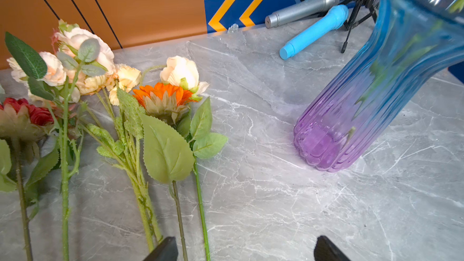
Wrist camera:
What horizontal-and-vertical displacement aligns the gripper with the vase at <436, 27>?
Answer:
Roughly 12.0 centimeters to the right and 10.0 centimeters up.
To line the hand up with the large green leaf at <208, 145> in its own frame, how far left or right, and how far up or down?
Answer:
The sideways and vertical offset from the gripper's axis to the large green leaf at <208, 145> is 5.9 centimeters to the left and 3.2 centimeters down.
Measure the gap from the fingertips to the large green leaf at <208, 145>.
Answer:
Estimated at 18.8 centimeters.
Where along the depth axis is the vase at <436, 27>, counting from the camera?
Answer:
That's 11.2 centimeters.
